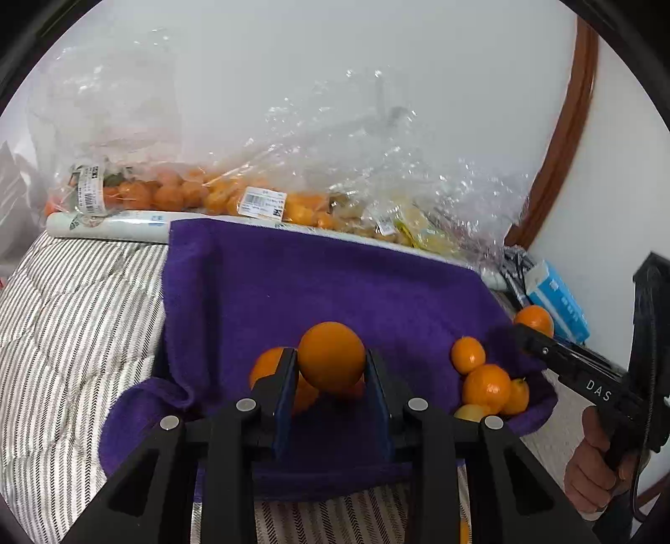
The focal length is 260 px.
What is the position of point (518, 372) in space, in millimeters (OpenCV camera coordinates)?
(200, 88, 211)

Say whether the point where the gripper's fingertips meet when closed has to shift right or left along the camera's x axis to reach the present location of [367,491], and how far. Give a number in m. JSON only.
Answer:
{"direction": "right", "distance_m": 0.023}

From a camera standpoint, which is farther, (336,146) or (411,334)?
(336,146)

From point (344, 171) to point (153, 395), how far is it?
1.067 feet

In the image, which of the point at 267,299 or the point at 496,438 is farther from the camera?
the point at 267,299

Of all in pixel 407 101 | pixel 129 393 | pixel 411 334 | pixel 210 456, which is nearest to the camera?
pixel 210 456

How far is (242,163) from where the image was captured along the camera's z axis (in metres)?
0.283

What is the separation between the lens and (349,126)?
291 mm

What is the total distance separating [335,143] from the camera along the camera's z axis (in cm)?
30.0

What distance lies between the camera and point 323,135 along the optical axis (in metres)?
0.289

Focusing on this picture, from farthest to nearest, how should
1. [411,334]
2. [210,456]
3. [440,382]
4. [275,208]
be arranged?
1. [275,208]
2. [411,334]
3. [440,382]
4. [210,456]

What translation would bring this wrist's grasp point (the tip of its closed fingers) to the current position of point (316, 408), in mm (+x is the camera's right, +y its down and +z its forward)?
(-9, 40, 20)

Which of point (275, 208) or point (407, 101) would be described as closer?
point (275, 208)

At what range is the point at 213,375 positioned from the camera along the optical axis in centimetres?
14.2

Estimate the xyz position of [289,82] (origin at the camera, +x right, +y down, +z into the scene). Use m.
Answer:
(-0.049, -0.247, 0.229)

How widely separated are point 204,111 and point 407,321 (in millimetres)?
331

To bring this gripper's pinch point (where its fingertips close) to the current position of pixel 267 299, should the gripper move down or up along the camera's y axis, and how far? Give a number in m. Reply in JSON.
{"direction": "up", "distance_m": 0.027}

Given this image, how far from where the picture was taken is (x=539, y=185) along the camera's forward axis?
0.466 meters

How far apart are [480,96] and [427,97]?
130mm

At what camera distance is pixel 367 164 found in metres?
0.322

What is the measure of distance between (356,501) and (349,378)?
0.086m

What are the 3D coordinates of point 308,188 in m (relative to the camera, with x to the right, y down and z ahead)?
(-0.029, -0.132, 0.317)

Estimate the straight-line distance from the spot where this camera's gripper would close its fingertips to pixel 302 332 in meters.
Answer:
0.068

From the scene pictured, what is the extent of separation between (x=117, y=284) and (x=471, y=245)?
0.418 metres

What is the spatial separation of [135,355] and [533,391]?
35.3 cm

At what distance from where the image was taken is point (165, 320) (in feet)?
0.418

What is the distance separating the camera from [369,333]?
21.5 cm
